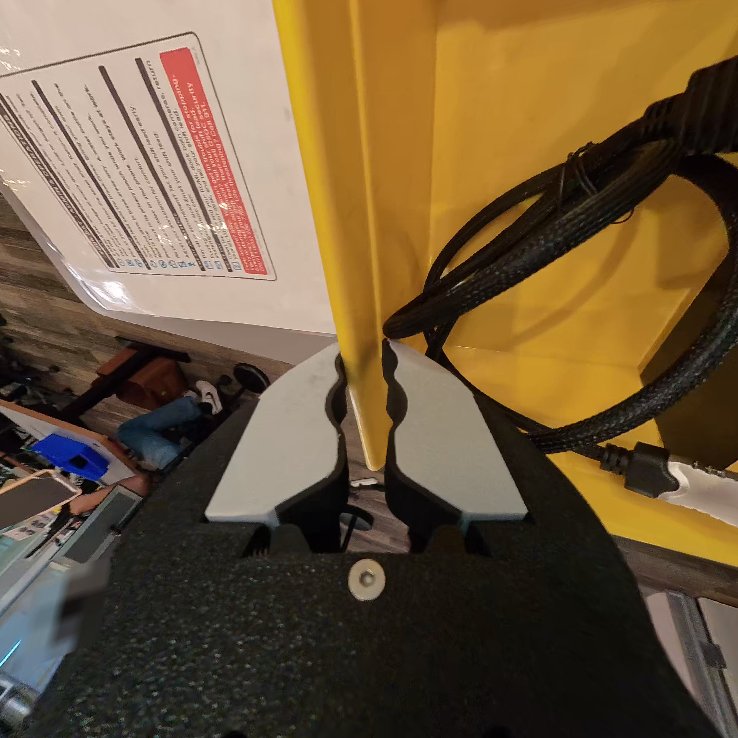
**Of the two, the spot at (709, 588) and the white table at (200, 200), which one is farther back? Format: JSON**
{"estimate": "spot at (709, 588)"}

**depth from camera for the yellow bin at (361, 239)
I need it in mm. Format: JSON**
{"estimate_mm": 101}

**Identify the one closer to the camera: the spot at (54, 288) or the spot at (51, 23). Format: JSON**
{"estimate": "spot at (51, 23)"}

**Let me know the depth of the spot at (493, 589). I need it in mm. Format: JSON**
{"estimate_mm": 49}

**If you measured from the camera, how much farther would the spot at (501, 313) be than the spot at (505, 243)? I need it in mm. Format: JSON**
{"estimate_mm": 75}

